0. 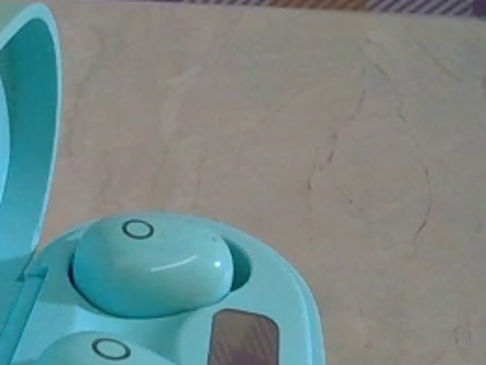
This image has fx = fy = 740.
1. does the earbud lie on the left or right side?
Left
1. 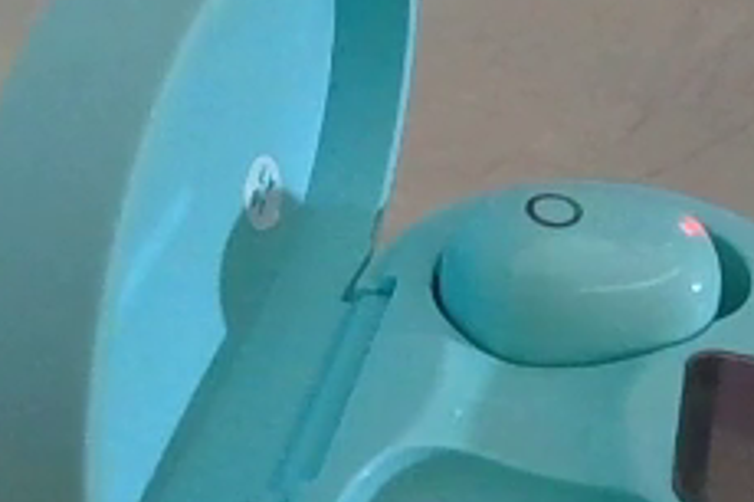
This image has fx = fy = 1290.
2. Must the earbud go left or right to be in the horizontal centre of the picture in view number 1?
Left
